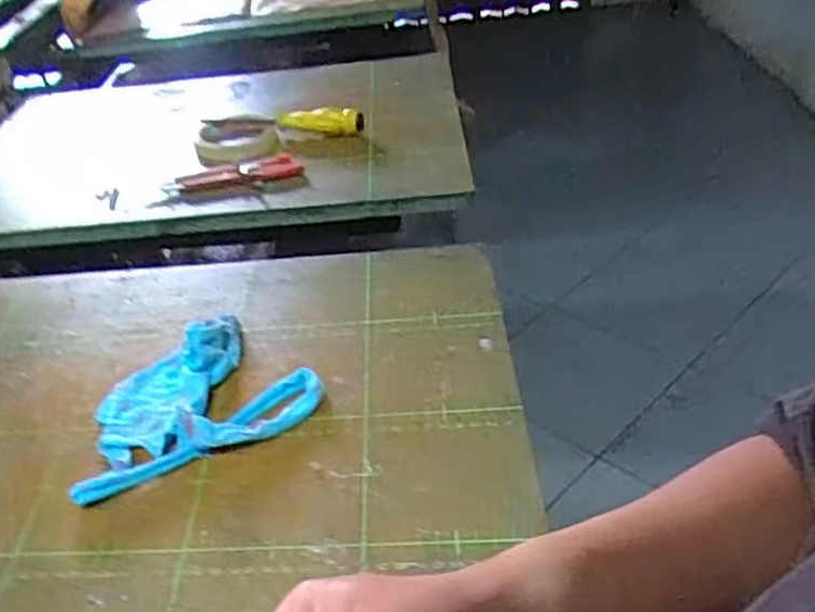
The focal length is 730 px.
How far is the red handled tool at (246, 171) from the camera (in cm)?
76.7
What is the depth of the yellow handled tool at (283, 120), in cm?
84.2
